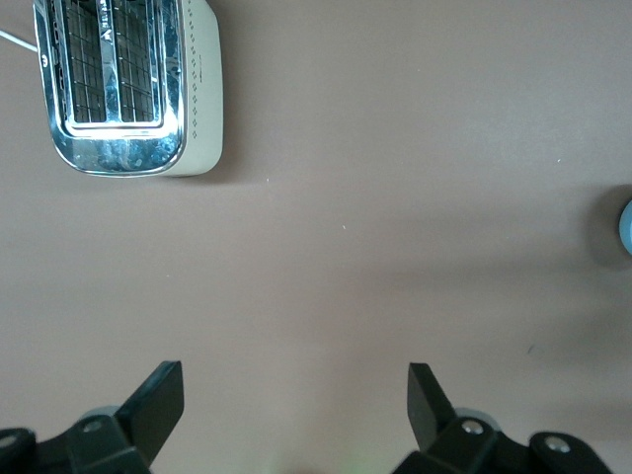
The photo places the surface at [118, 445] at a depth of 9 centimetres.
The camera is separated from the surface at [513, 251] by 61 centimetres.
Judging by eye, the table @ [293, 385] is 66 centimetres from the camera.
Judging by eye, the surface at [376, 385] is 65 centimetres from the camera.
